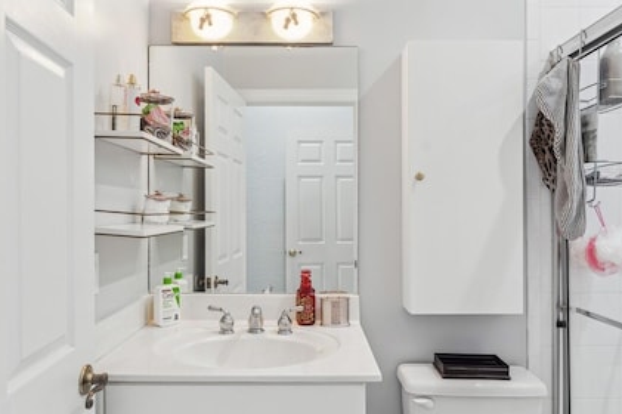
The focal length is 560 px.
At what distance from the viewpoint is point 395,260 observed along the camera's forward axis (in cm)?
201

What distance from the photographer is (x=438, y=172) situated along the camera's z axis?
1.88 metres

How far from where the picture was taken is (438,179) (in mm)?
1879

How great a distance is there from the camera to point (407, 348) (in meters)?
1.99

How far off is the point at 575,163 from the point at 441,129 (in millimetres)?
406

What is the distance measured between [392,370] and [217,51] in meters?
1.29

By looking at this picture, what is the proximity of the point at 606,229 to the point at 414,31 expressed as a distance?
0.91 m

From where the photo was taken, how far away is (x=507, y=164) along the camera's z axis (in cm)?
189

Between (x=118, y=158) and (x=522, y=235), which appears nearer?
(x=118, y=158)

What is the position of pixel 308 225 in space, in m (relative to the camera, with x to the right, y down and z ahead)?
(-0.01, 0.07, 1.97)

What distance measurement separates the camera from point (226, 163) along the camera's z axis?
1.97 meters

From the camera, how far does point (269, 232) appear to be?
1.97 metres

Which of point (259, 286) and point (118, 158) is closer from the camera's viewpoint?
point (118, 158)

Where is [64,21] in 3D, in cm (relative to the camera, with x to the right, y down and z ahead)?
(-43, -33, 97)

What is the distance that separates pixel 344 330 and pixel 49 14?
127 centimetres

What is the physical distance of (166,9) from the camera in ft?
6.60

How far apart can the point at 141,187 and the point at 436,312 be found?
1.05 metres

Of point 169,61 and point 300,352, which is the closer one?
point 300,352

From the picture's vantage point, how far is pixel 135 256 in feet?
5.63

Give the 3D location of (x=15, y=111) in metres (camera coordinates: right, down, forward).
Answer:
(-0.43, -0.14, 0.79)

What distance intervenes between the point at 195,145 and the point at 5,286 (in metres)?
1.14
